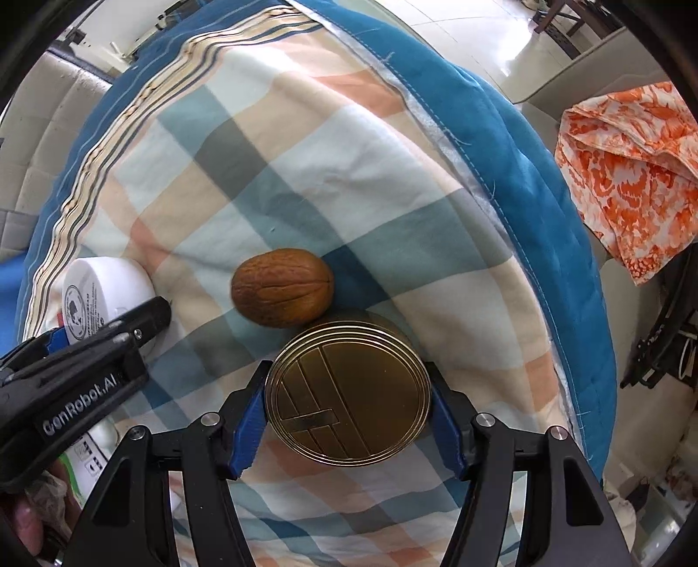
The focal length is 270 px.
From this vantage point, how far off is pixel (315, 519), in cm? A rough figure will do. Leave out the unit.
14

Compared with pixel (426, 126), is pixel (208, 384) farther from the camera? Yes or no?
yes

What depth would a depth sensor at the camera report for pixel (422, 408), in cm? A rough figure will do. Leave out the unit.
9

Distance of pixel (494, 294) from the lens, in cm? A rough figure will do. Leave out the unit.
9

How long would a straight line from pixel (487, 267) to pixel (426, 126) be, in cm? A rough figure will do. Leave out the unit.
6

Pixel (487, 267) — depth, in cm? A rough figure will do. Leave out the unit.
9

